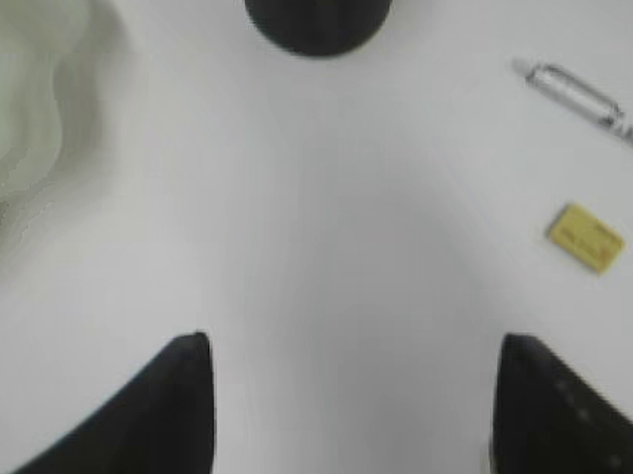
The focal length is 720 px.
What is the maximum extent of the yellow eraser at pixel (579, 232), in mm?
32 millimetres
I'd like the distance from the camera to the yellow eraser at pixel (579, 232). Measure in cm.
35.2 centimetres
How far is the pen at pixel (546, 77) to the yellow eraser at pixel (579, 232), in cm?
8.0 centimetres
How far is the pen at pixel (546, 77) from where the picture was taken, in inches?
14.5 inches
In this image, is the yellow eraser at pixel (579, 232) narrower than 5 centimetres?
Yes
